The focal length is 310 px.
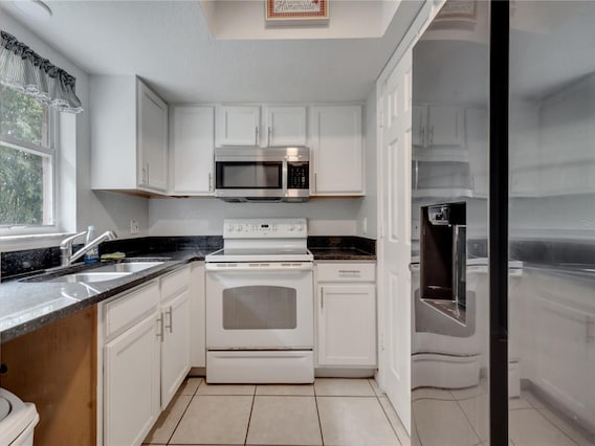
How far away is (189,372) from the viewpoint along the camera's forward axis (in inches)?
89.4

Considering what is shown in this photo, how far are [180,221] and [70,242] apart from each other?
118cm

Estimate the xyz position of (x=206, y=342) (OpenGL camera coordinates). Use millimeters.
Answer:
(-659, -867, -2232)

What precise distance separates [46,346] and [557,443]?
1.42 m

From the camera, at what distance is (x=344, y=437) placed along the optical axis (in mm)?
1726

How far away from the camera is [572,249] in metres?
0.48

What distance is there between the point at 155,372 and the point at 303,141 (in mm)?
1946

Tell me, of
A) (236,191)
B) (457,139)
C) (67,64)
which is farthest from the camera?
(236,191)

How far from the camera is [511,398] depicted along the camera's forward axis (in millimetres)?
601

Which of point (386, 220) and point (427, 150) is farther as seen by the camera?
point (386, 220)

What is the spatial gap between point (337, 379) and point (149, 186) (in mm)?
1999

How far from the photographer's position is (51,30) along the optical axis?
5.21 feet

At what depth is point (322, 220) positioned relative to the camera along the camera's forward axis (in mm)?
2904

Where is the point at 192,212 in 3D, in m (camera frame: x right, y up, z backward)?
(-0.99, 0.10, -2.88)

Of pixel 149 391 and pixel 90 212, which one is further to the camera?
pixel 90 212

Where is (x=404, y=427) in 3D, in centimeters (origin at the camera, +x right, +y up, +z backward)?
(59, -114, -177)

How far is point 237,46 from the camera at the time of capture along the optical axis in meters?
1.77

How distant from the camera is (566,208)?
49 centimetres

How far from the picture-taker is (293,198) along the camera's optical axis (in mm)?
2589

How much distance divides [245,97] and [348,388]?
2327 mm

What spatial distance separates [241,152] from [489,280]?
7.07 ft

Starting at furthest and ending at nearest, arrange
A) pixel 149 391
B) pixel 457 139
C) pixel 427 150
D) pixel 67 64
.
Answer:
pixel 67 64
pixel 149 391
pixel 427 150
pixel 457 139

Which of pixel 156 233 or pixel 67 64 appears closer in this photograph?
pixel 67 64
